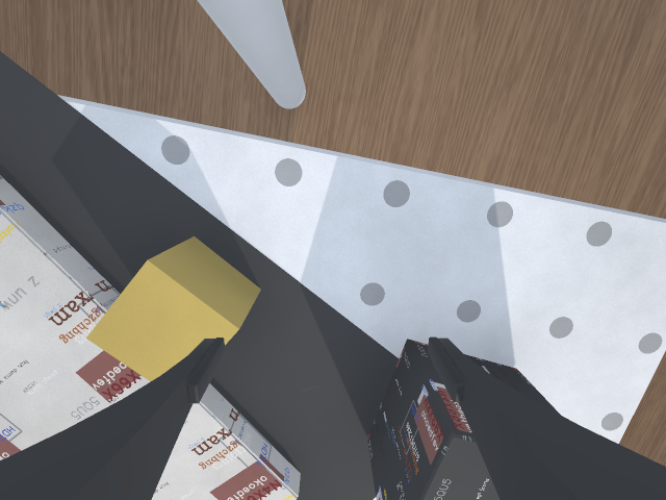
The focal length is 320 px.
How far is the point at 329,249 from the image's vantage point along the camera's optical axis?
0.161 m

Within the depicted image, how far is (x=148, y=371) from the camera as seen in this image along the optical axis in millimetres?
128

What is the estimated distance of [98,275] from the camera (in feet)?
0.526

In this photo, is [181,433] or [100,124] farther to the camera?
[181,433]

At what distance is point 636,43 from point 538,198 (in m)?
1.098

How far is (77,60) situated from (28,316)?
993 millimetres

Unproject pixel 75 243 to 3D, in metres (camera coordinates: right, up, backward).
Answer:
(-0.128, 0.003, -0.158)

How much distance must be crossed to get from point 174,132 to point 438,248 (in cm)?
13.8

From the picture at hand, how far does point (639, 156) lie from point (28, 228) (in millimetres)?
1290

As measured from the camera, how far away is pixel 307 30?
2.672 feet

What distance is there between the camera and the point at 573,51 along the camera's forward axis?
83.7cm

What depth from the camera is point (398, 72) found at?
0.842m

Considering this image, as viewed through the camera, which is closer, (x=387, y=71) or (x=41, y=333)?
(x=41, y=333)

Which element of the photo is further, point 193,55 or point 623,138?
point 623,138

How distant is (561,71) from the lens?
0.848 metres

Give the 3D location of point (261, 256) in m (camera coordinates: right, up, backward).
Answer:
(-0.036, -0.003, -0.161)

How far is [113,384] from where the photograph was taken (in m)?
0.161
